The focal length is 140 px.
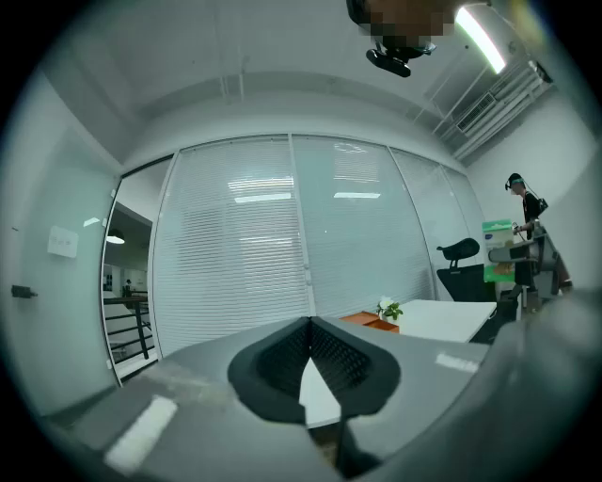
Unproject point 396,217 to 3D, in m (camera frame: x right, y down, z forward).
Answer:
(0.766, -0.196, 1.030)

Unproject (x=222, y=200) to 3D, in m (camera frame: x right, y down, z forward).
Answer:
(-0.558, -0.291, 0.891)

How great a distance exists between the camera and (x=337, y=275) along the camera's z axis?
857mm

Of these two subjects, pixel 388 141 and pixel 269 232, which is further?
pixel 388 141

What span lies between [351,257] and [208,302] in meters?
0.935

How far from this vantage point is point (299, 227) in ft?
2.946

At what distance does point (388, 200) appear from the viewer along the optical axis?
1.061m

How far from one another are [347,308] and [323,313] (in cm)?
16.1

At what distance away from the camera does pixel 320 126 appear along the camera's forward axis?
1.182m

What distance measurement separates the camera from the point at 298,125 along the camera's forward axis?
1148 millimetres

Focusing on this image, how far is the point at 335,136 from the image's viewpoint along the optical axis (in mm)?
1153

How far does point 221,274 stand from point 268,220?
44.2cm

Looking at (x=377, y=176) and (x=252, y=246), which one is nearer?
(x=252, y=246)

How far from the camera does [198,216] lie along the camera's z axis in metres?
0.840

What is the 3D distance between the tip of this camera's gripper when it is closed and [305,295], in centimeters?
74.1

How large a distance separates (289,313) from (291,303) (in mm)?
62

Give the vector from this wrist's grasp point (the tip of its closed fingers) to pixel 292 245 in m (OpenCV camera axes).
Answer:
(-0.073, -0.032, 0.760)

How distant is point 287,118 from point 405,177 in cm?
133.8

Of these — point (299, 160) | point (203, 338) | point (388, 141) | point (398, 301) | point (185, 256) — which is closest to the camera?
point (203, 338)

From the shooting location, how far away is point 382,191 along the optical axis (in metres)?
1.075

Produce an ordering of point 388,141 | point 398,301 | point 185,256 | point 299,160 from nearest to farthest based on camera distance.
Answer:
point 185,256, point 398,301, point 299,160, point 388,141

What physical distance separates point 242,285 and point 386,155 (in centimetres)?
173.3

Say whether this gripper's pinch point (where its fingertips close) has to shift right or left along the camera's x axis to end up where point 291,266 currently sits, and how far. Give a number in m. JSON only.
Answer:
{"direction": "left", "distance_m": 0.077}

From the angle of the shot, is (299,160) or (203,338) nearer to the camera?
(203,338)

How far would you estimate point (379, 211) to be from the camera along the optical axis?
101.9 cm

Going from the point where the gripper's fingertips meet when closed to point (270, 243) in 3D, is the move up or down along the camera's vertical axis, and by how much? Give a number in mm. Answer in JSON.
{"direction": "up", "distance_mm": 44}

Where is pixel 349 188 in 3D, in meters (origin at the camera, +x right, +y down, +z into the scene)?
(0.361, -0.410, 1.029)
